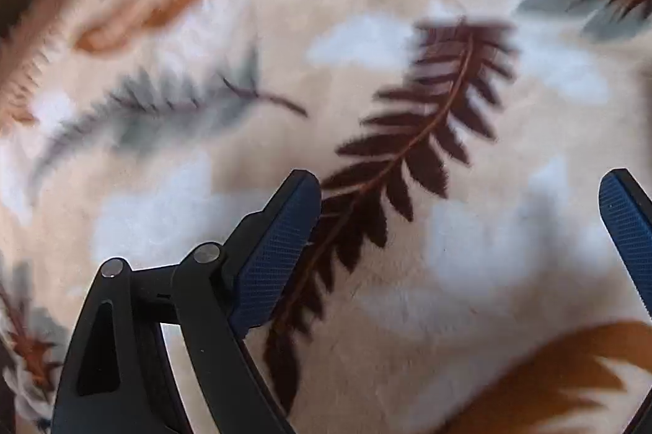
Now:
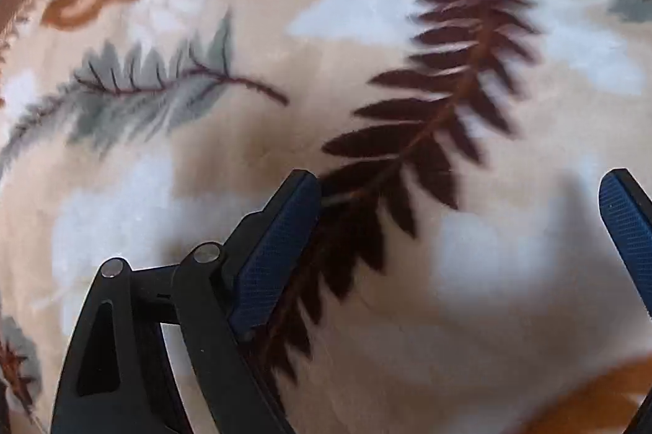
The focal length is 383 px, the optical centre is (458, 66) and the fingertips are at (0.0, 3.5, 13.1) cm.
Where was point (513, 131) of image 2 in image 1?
[492, 136]
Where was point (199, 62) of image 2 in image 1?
[229, 83]
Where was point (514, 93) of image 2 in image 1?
[494, 104]
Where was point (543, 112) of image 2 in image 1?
[520, 120]
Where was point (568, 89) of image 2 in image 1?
[542, 100]
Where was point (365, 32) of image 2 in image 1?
[370, 57]
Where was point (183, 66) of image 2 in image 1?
[214, 87]
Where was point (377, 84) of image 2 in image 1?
[380, 99]
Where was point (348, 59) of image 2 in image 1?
[355, 79]
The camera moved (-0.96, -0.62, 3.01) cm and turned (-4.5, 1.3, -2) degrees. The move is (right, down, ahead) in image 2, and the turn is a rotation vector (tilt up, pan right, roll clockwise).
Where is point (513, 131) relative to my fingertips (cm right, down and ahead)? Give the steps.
In image 1: (492, 136)
Lens distortion: small
Without the rotation = (492, 136) rotated by (4.5, -1.3, 2) degrees = (481, 106)
Disparity in x = 481 - 513 = -32 px
Pixels from centre = 481 - 458 = 23 px
Depth = (focal length * move right - pixels from centre * move ahead) / disparity = (383 * (-0.96) - 23 * 3.01) / (-32) = (-367.68 - 69.23) / (-32) = -436.91 / (-32) = 13.7 cm
Right of the camera = (x - centre x) * depth / focal length = (513 - 458) * 13.7 / 383 = 2.0 cm
Down from the camera = (y - centre y) * depth / focal length = (131 - 66) * 13.7 / 383 = 2.3 cm
Offset = (right, down, depth) - fingertips = (2.0, 2.3, 13.7) - (0.0, 3.5, 13.1) = (2.0, -1.2, 0.6) cm
Between the fingers? maybe
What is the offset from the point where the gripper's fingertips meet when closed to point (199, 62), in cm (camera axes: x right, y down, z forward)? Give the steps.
In image 1: (229, 83)
Lens distortion: too large to triangulate
Depth by eye ~ 13.7 cm
Right of the camera ~ -11.2 cm
Down from the camera ~ -0.2 cm
Offset = (right, down, depth) - fingertips = (-11.2, -0.2, 13.7) - (0.0, 3.5, 13.1) = (-11.2, -3.7, 0.6) cm
Between the fingers? no
